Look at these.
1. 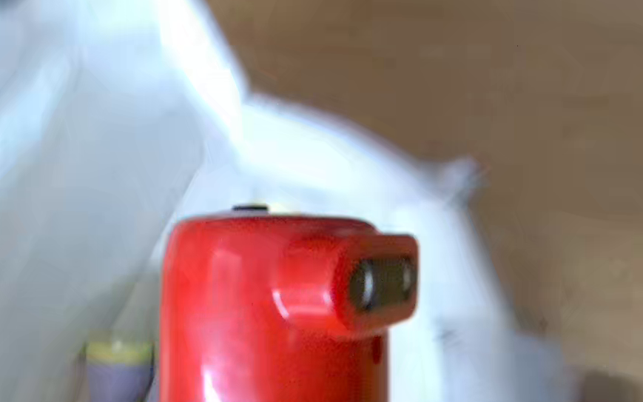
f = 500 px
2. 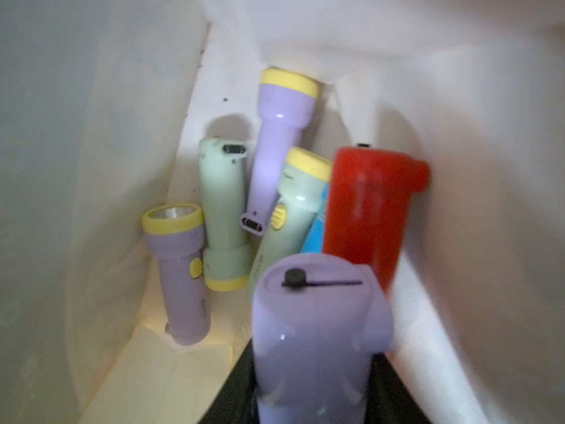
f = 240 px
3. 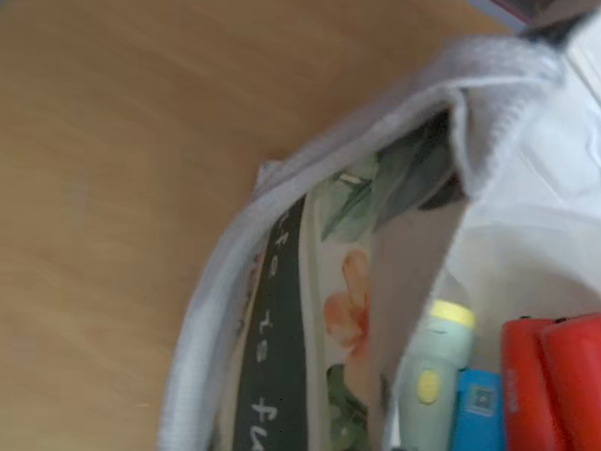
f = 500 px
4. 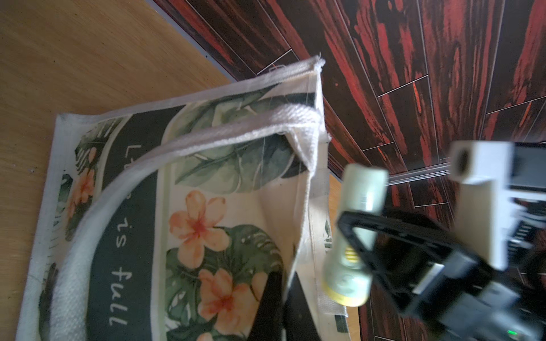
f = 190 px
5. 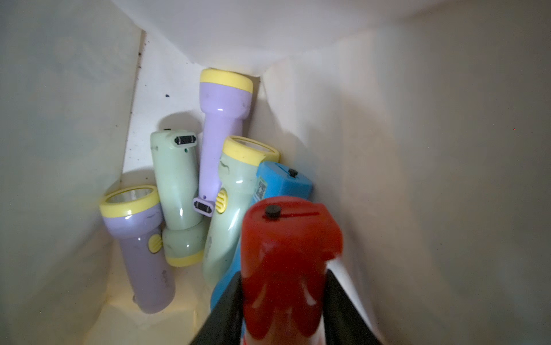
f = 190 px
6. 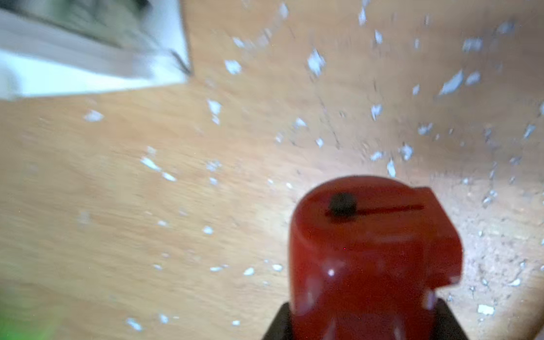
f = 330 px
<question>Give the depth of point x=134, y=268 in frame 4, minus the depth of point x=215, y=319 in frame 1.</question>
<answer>5.5 cm</answer>
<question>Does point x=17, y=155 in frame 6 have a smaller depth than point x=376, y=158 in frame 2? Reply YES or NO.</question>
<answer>NO</answer>
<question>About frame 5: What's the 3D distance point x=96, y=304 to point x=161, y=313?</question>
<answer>5.7 cm</answer>
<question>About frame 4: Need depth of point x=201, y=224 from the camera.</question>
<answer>11.6 cm</answer>
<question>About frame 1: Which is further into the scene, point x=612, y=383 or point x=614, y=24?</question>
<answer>point x=614, y=24</answer>
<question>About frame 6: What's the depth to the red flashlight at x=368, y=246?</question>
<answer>6.6 cm</answer>
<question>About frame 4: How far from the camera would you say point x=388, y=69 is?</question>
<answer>43.1 cm</answer>
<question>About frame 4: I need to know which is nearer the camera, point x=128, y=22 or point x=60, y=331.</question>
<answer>point x=60, y=331</answer>
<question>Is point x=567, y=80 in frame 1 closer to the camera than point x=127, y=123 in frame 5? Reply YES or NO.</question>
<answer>NO</answer>
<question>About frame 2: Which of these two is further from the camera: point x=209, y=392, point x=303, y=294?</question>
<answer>point x=209, y=392</answer>
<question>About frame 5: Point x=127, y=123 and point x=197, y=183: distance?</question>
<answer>8.2 cm</answer>
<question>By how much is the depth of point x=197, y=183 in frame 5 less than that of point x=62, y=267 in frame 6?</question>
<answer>11.4 cm</answer>
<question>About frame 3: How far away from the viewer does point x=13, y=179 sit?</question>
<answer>31.8 cm</answer>
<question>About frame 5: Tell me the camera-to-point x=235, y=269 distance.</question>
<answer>10.8 cm</answer>
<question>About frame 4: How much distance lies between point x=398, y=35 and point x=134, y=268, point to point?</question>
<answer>50.7 cm</answer>
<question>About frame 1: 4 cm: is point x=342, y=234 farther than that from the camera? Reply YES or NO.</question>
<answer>YES</answer>
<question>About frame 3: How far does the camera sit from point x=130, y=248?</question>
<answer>32.4 cm</answer>
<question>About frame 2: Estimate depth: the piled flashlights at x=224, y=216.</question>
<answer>18.5 cm</answer>
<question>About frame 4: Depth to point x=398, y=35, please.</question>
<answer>36.7 cm</answer>
